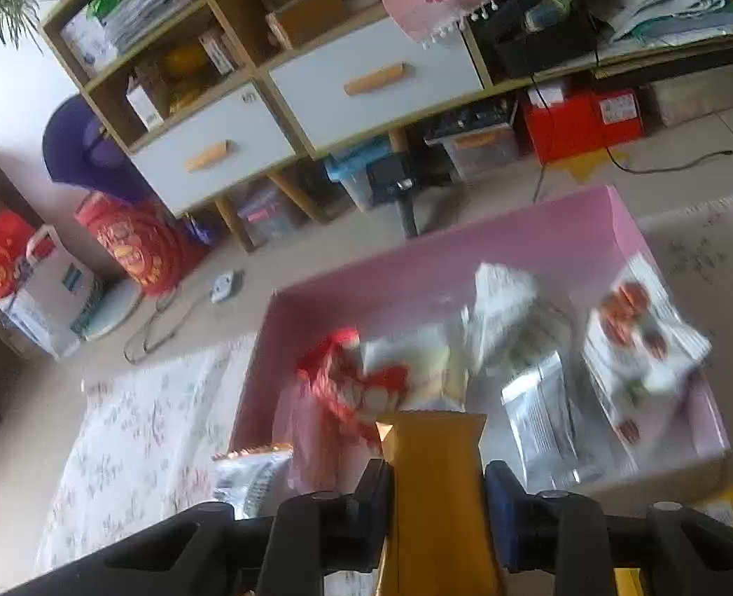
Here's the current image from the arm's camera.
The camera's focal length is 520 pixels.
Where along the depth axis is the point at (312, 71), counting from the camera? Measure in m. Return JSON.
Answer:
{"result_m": 0.912}
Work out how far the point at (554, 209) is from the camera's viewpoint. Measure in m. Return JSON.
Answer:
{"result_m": 0.311}
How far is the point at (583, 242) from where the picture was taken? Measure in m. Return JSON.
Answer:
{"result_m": 0.321}
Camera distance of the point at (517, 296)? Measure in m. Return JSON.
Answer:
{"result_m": 0.244}
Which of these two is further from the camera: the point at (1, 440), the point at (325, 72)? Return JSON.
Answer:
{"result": "point at (1, 440)"}
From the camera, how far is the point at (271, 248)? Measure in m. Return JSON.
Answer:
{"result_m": 1.261}
